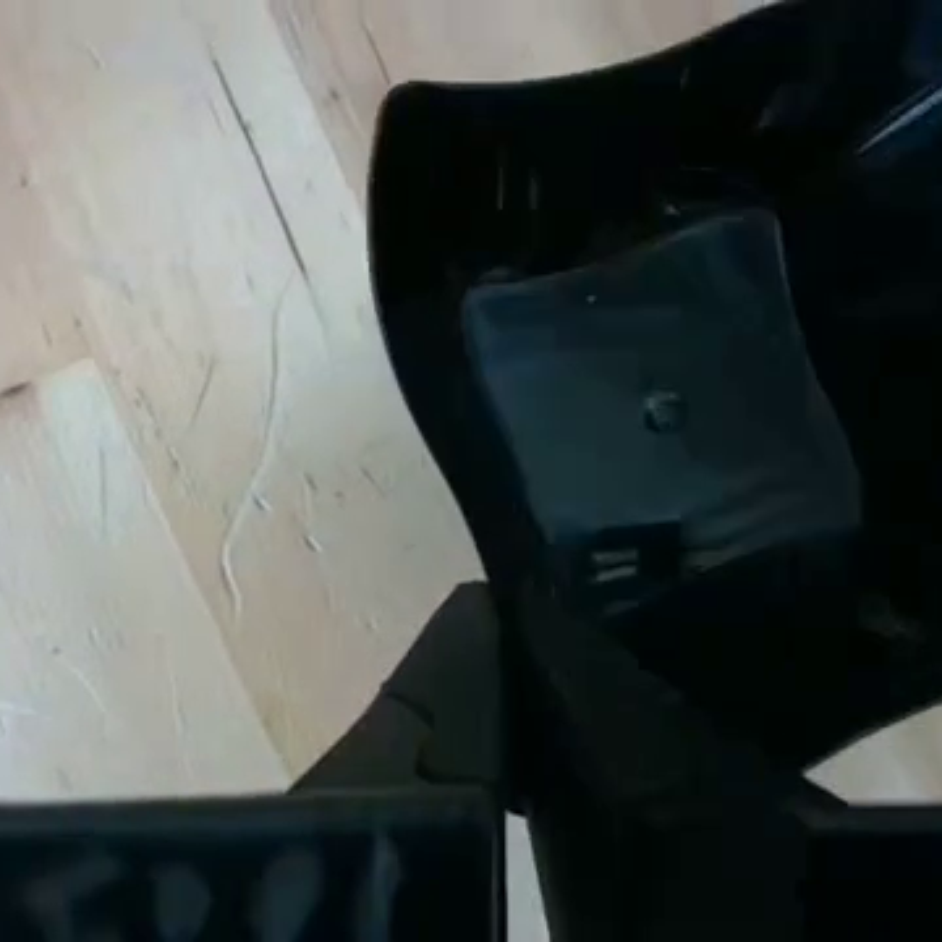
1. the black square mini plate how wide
About 4.9 cm
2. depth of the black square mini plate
About 13.2 cm
